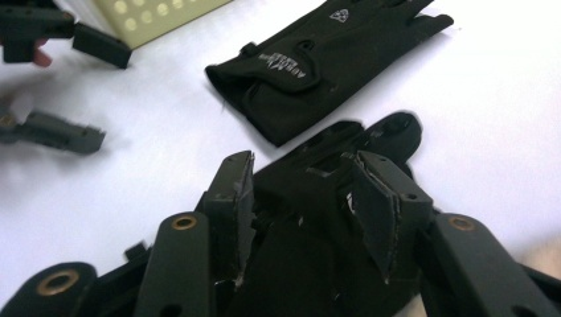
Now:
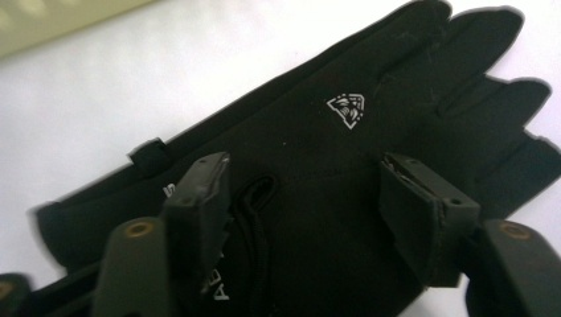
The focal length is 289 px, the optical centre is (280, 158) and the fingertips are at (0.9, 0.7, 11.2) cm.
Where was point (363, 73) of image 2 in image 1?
[344, 1]
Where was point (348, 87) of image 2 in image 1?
[339, 7]
